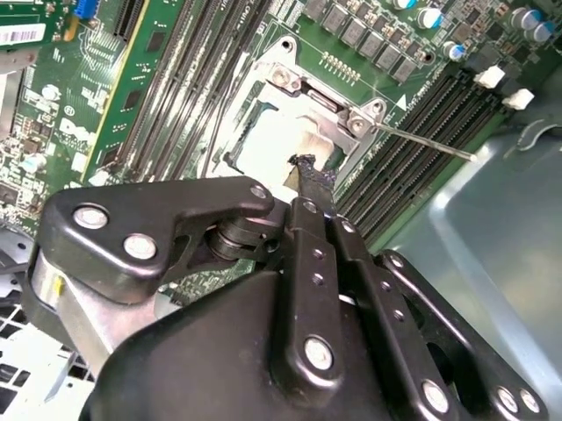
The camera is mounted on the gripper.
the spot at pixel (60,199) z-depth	70 mm.
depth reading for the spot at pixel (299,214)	114 mm.
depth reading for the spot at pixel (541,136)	165 mm.
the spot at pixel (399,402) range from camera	65 mm.
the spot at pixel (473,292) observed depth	157 mm.
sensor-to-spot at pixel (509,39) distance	164 mm.
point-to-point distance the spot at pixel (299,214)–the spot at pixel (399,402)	63 mm.
